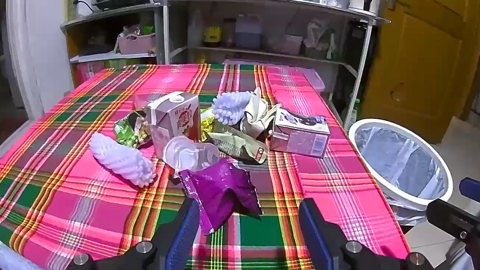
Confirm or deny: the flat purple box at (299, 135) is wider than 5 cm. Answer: Yep.
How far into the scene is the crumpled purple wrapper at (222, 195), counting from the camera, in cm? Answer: 18.2 cm.
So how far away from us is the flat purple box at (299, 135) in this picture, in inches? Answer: Somewhere near 10.7 in.
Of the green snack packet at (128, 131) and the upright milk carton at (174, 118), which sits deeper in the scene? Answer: It's the green snack packet.
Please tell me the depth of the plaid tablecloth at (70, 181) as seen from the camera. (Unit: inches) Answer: The plaid tablecloth at (70, 181) sits about 8.2 in away.
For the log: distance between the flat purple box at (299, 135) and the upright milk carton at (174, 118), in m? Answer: Around 0.146 m, point to point.
